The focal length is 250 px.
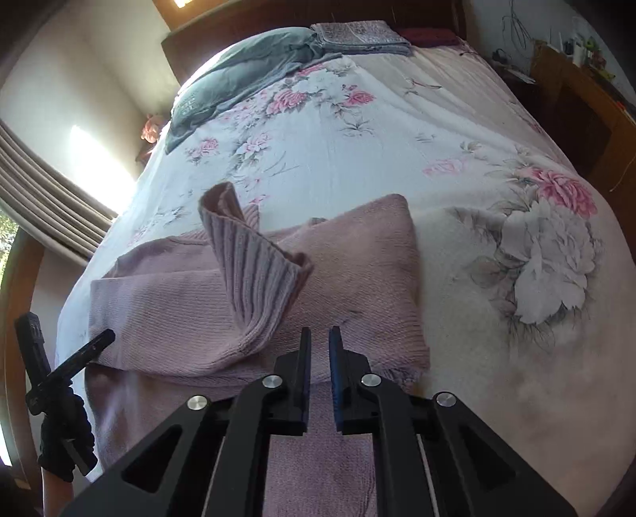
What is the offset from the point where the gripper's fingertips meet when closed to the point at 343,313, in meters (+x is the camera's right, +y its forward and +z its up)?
(0.015, 0.023, 0.010)

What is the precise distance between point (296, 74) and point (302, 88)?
0.466ft

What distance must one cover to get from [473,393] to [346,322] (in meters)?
0.106

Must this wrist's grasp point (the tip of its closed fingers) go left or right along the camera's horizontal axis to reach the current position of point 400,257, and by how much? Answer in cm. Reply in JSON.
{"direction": "right", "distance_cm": 5.6}

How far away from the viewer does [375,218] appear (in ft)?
0.637

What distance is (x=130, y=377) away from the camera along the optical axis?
0.215m

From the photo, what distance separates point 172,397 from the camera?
0.181m

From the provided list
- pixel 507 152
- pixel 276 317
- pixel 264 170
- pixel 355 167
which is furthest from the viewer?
pixel 264 170

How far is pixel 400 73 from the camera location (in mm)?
601

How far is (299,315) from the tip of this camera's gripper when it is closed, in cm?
3.6

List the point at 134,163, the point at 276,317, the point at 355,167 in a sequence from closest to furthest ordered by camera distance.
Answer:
the point at 276,317 → the point at 355,167 → the point at 134,163

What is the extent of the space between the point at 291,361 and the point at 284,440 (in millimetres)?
86

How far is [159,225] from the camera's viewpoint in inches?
19.29

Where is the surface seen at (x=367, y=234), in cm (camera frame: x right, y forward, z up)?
(3.9, 18.5, 2.8)

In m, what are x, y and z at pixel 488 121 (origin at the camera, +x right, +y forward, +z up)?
(0.468, 0.451, 0.411)

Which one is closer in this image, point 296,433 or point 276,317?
point 296,433

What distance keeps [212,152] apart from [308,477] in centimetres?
84.5

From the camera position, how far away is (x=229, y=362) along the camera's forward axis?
15.9 centimetres

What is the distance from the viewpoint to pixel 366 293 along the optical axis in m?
0.155

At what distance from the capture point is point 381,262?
0.163m

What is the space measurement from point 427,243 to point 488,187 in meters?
0.144

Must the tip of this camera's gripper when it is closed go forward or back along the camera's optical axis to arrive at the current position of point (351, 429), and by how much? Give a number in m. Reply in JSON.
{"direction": "back", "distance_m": 0.063}

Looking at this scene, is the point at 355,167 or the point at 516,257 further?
the point at 355,167

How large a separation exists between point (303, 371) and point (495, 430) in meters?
0.155

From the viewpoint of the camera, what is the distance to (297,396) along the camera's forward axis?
73mm

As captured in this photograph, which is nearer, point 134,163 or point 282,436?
point 282,436

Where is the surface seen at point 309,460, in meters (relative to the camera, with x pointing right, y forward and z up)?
(-0.006, 0.120, -0.119)
